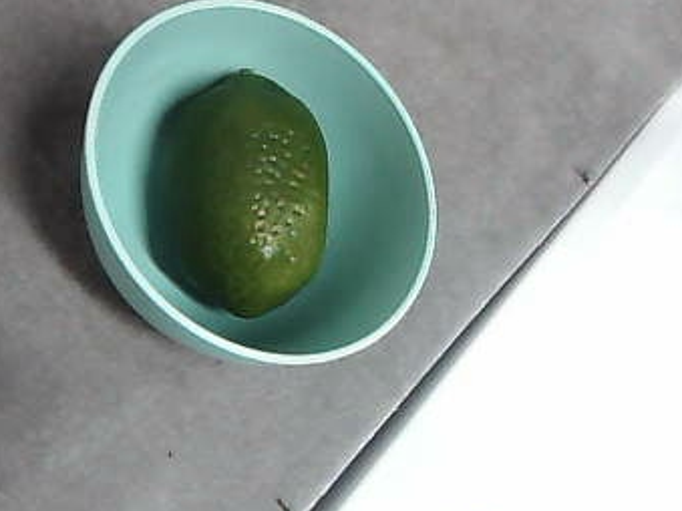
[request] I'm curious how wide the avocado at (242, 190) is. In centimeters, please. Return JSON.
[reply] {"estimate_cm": 4.8}
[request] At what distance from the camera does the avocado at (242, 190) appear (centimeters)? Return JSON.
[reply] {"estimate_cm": 28.4}
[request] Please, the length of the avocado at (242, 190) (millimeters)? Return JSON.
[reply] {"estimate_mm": 81}
